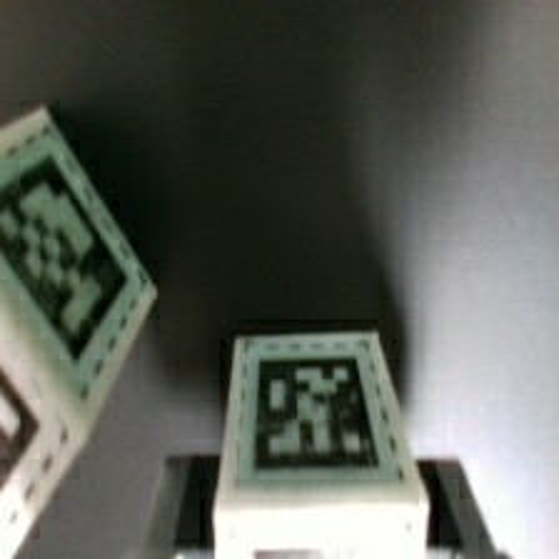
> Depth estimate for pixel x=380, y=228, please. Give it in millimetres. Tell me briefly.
The range from the camera to pixel x=380, y=228 is 89 millimetres.
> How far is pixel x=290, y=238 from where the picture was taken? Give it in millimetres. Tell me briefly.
The camera is separated from pixel x=290, y=238 by 91 millimetres.
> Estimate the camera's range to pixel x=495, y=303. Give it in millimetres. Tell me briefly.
Looking through the camera, pixel x=495, y=303 is about 92 millimetres away.
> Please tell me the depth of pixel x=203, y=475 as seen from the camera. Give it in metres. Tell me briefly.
Pixel x=203, y=475 appears at a camera distance of 0.079 metres.
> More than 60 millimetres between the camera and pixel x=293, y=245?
Yes.
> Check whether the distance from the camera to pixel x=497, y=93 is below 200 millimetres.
Yes.
